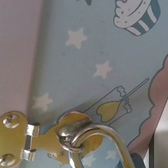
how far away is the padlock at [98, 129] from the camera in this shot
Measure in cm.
Approximately 9.4 centimetres.
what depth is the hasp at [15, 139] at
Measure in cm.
It's about 9.1 centimetres away.
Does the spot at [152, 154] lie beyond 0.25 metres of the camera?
no
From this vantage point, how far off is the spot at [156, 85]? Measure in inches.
About 4.1 inches from the camera.
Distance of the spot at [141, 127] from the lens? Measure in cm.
Depth: 11.2 centimetres.
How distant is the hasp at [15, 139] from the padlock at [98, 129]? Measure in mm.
approx 29 millimetres
